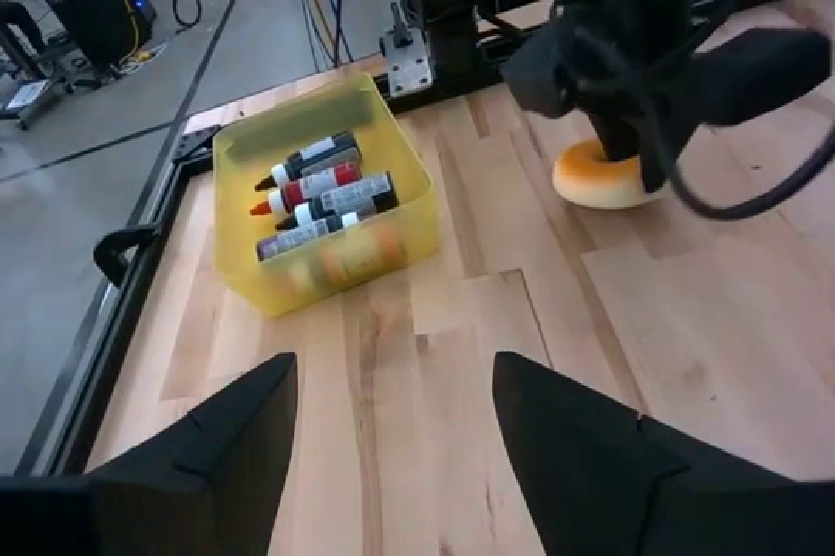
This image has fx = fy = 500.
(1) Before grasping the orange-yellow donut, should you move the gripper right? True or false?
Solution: True.
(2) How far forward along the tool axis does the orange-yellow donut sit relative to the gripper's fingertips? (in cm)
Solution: 28.6 centimetres.
